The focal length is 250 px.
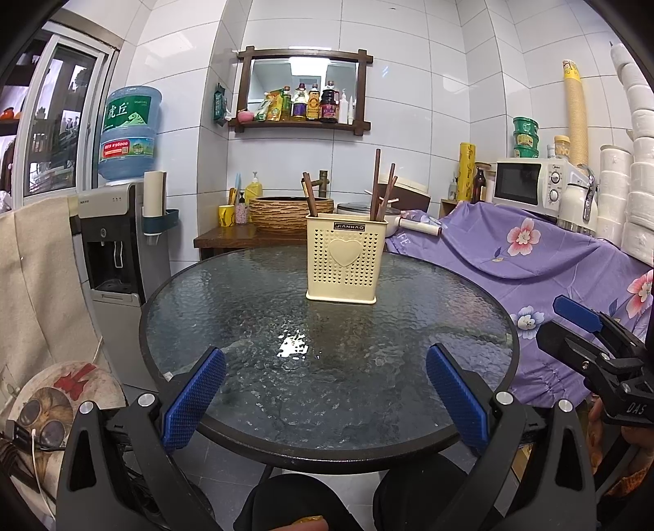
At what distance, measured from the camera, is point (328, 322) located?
15.68 inches

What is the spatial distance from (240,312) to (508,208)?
3.739 ft

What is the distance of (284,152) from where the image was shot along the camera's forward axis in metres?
1.249

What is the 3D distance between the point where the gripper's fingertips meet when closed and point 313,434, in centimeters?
13.4

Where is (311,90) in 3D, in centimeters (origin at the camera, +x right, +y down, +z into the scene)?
(-8.0, -98.0, 106.9)

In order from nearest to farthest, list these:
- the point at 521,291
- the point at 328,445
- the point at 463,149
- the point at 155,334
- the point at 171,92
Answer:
1. the point at 328,445
2. the point at 155,334
3. the point at 521,291
4. the point at 171,92
5. the point at 463,149

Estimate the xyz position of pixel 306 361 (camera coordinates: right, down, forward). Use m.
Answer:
(-0.026, 0.110, 0.305)

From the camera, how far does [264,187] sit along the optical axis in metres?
1.303

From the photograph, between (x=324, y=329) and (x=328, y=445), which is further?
(x=324, y=329)

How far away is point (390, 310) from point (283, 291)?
0.696 ft

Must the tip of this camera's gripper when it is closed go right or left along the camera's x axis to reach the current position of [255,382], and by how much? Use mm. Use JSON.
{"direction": "left", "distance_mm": 81}

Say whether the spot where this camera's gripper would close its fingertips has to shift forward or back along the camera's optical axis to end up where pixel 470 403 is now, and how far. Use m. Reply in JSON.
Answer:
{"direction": "back", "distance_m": 0.064}

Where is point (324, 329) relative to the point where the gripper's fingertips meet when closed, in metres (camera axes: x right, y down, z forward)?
(-0.003, 0.049, 0.250)

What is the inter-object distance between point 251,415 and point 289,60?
1.613m

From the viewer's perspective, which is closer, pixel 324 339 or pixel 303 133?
pixel 324 339

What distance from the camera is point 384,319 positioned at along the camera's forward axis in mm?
417

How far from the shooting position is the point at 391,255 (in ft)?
2.673

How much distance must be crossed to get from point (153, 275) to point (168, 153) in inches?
20.78

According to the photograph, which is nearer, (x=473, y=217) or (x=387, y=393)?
(x=387, y=393)

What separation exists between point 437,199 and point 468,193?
23.2 centimetres

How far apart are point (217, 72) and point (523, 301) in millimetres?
1573

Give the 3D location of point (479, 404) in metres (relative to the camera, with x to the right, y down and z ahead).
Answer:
(0.051, 0.043, 0.064)

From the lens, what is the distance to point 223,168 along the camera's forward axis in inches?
46.56

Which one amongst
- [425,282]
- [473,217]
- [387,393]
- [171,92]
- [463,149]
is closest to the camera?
[387,393]

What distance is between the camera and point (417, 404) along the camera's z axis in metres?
0.236

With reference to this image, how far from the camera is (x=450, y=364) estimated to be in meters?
0.089

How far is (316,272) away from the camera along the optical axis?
0.453 meters
